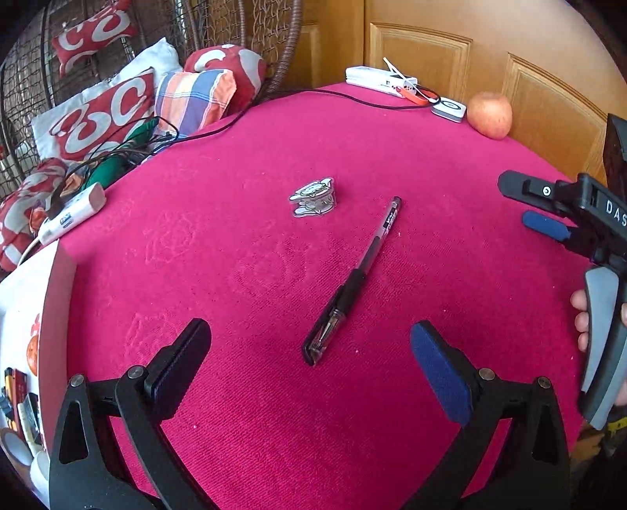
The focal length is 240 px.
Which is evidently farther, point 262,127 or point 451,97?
point 451,97

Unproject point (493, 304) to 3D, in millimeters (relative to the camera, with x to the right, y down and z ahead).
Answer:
(129, 34, 132)

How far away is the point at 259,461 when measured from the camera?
0.294 feet

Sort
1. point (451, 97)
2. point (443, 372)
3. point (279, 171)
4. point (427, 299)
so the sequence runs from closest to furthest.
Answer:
1. point (443, 372)
2. point (427, 299)
3. point (279, 171)
4. point (451, 97)

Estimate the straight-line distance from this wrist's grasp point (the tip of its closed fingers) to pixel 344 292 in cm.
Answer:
2.5

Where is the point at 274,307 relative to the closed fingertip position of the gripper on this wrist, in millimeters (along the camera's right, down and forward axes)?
(-21, -4, 14)

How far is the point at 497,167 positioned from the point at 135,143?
2.245ft

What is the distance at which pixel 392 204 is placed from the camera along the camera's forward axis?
182 mm

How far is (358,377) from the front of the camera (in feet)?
0.383

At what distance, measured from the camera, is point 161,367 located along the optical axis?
66 millimetres

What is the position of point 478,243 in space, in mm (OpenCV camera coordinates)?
(139, -11, 164)

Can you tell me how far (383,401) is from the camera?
0.107 metres

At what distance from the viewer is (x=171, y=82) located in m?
0.379

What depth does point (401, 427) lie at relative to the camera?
0.319 ft

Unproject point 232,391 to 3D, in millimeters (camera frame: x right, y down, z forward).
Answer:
(-43, 74, 114)

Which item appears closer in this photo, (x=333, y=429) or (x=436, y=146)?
(x=333, y=429)

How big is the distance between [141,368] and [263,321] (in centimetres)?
8.3

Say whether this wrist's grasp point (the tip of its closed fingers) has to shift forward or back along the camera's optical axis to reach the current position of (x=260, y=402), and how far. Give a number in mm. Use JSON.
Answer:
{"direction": "back", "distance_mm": 20}

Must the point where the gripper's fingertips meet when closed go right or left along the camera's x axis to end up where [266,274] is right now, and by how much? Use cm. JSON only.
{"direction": "left", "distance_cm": 2.9}

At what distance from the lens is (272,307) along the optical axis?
0.475 ft

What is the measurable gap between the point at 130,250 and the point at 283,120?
0.268 meters

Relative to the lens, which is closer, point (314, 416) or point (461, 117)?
point (314, 416)

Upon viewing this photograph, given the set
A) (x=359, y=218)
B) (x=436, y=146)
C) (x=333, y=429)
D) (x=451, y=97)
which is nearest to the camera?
(x=333, y=429)

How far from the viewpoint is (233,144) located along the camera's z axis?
27.6 centimetres

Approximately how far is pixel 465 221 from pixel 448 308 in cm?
9.1

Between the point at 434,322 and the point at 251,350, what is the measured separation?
0.364 ft

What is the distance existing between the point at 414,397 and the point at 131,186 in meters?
0.369
